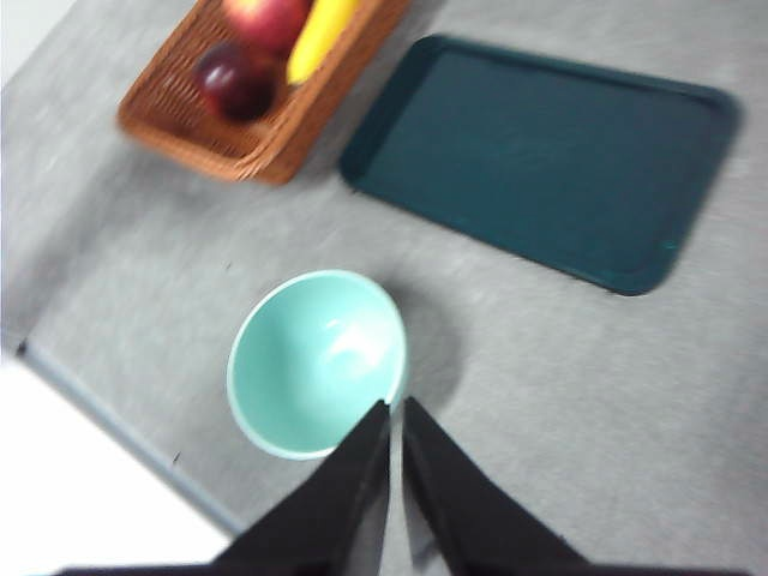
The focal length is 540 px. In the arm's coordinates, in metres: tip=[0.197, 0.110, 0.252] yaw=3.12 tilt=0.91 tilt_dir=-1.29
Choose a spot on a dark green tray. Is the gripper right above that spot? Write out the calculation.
Dark green tray: pixel (545, 155)
Going straight down, the gripper lands at: (532, 513)
Gap right in the image ≈ 0.038 m
Gap up in the image ≈ 0.241 m
Image right, in the arm's axes = (cos(yaw), sin(yaw)) = (cos(3.12), sin(3.12)) = (-1.000, 0.022)
Image up, in the arm's axes = (-sin(yaw), cos(yaw)) = (-0.022, -1.000)
Move = gap right · image right + gap up · image up = 0.038 · (-1.000, 0.022) + 0.241 · (-0.022, -1.000) = (-0.043, -0.240) m
New position = tip + move = (0.197, 0.110) + (-0.043, -0.240) = (0.154, -0.130) m
Distance to move = √((-0.043)² + (-0.240)²) = 0.244 m
Lined up (within 0.02 m)? 0.244 ≥ 0.02, so no
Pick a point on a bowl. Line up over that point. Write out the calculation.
Bowl: pixel (319, 361)
Going straight down, the gripper lands at: (532, 513)
Gap right in the image ≈ -0.138 m
Gap up in the image ≈ 0.103 m
Image right, in the arm's axes = (cos(yaw), sin(yaw)) = (cos(3.12), sin(3.12)) = (-1.000, 0.022)
Image up, in the arm's axes = (-sin(yaw), cos(yaw)) = (-0.022, -1.000)
Move = gap right · image right + gap up · image up = -0.138 · (-1.000, 0.022) + 0.103 · (-0.022, -1.000) = (0.136, -0.106) m
New position = tip + move = (0.197, 0.110) + (0.136, -0.106) = (0.333, 0.004) m
Distance to move = √(0.136² + (-0.106)²) = 0.172 m
Already lined up (within 0.02 m)? 0.172 ≥ 0.02, so no
